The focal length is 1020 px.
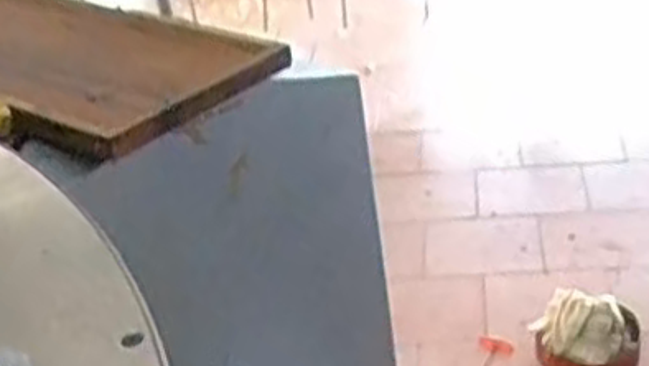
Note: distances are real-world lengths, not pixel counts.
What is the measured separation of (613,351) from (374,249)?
135.5 cm

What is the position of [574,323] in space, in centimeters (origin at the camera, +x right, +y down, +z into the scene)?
(53.7, 30.3, 214.9)

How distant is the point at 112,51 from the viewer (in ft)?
2.734

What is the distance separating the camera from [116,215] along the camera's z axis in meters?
0.791

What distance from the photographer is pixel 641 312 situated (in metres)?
2.312

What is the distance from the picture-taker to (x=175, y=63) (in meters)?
0.789

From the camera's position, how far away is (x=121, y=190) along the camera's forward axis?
766 mm

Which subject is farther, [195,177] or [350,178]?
[350,178]

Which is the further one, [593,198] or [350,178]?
[593,198]

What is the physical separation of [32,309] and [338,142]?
0.401 metres

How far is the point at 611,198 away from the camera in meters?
2.780

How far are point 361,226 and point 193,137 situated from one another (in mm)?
256

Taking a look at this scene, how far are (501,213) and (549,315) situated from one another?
728 millimetres

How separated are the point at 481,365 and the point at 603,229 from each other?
2.067 ft

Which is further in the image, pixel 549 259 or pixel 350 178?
pixel 549 259

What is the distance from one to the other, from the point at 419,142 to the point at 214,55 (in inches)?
86.37

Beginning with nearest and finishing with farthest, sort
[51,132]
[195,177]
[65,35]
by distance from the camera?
[51,132] < [195,177] < [65,35]

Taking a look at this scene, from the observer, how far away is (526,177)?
9.568ft

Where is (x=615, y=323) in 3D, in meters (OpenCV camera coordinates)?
(0.634, 0.307, 2.169)

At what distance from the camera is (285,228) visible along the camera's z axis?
89.2 centimetres

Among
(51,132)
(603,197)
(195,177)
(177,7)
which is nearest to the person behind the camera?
(51,132)

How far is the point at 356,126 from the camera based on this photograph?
90.5 cm

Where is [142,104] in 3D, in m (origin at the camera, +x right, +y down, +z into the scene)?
(-0.127, -0.055, 0.729)
